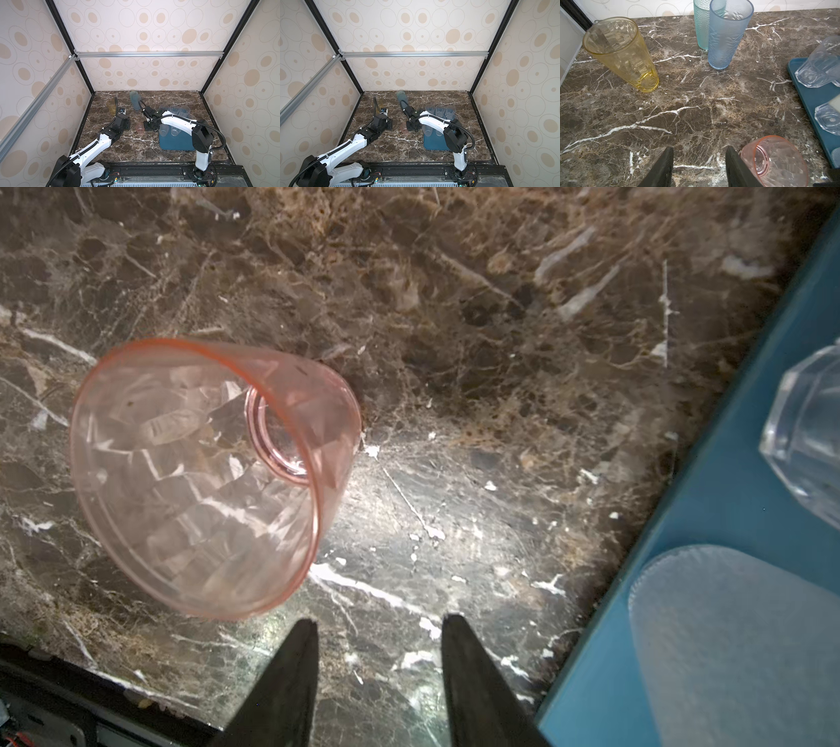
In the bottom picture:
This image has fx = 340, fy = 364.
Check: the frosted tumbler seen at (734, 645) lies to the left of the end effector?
Nope.
